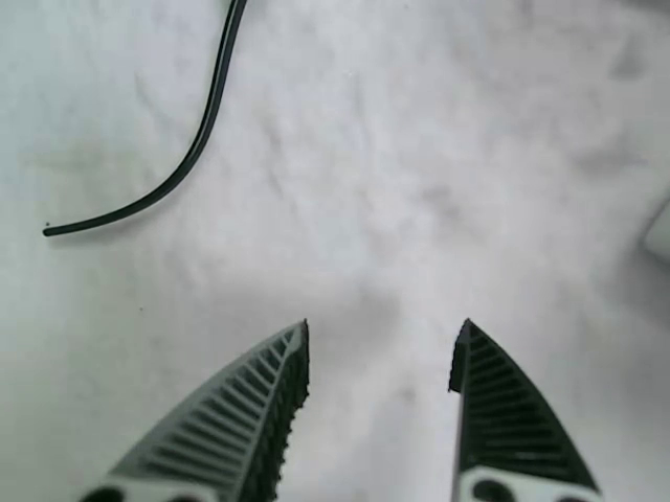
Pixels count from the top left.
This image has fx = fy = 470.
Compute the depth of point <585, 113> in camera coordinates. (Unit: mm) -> 127 millimeters
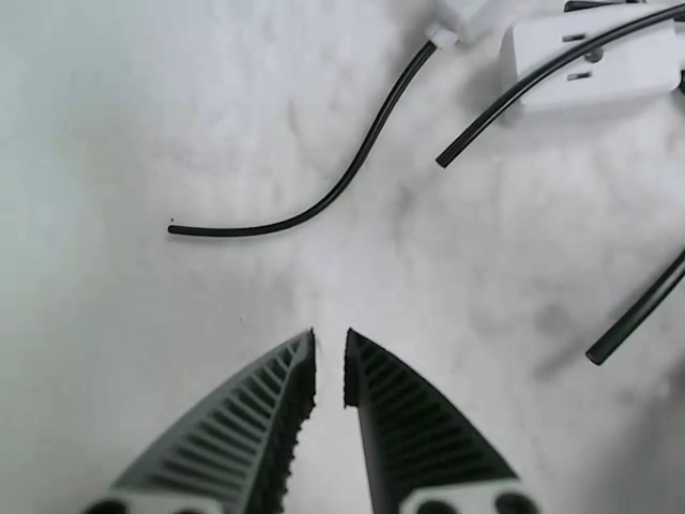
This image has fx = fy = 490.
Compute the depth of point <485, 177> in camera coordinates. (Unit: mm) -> 154 millimeters
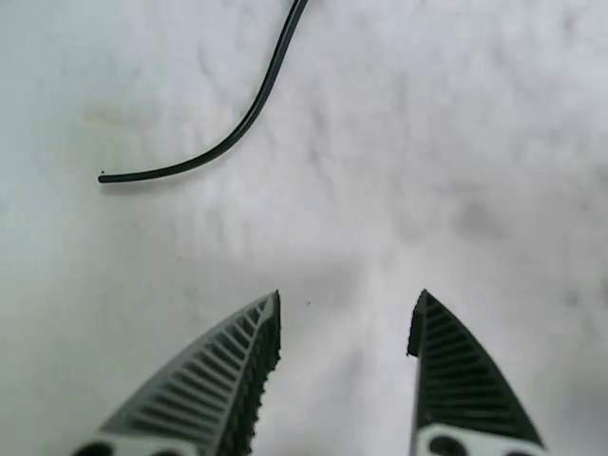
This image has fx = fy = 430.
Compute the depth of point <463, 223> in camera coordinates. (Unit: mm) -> 136 millimeters
